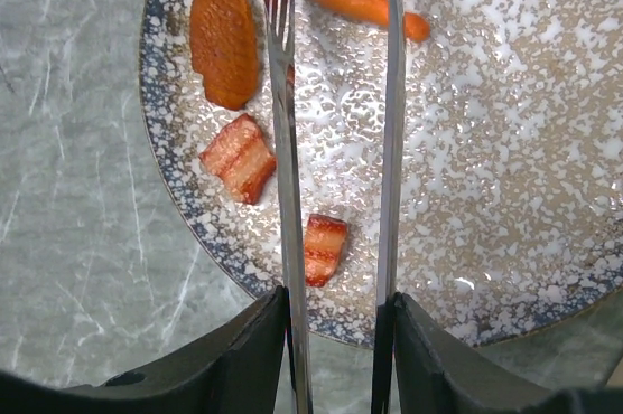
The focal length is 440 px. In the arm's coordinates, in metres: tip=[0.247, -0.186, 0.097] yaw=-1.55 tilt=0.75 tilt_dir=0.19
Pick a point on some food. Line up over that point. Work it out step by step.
Food: pixel (325, 237)
Spot straight below the gripper: (371, 261)
Error right in the picture ~ -0.021 m
Error up in the picture ~ 0.014 m
Picture right, in the arm's axes = (cos(yaw), sin(yaw)) = (cos(-1.55), sin(-1.55)) = (0.021, -1.000)
Picture up, in the arm's axes = (-sin(yaw), cos(yaw)) = (1.000, 0.021)
Move = error right * picture right + error up * picture up = -0.021 * (0.021, -1.000) + 0.014 * (1.000, 0.021) = (0.014, 0.021) m
Target = tip + move = (0.247, -0.186) + (0.014, 0.021) = (0.261, -0.165) m
Distance to move = sqrt(0.014**2 + 0.021**2) = 0.025 m
Lined up to begin with (within 0.02 m)? 0.025 >= 0.02, so no
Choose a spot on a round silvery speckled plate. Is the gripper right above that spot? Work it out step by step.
Round silvery speckled plate: pixel (561, 156)
Spot straight below the gripper: (371, 261)
Error right in the picture ~ 0.088 m
Error up in the picture ~ 0.054 m
Picture right, in the arm's axes = (cos(yaw), sin(yaw)) = (cos(-1.55), sin(-1.55)) = (0.021, -1.000)
Picture up, in the arm's axes = (-sin(yaw), cos(yaw)) = (1.000, 0.021)
Move = error right * picture right + error up * picture up = 0.088 * (0.021, -1.000) + 0.054 * (1.000, 0.021) = (0.056, -0.087) m
Target = tip + move = (0.247, -0.186) + (0.056, -0.087) = (0.303, -0.273) m
Distance to move = sqrt(0.056**2 + (-0.087)**2) = 0.103 m
Lined up (within 0.02 m)? 0.103 >= 0.02, so no
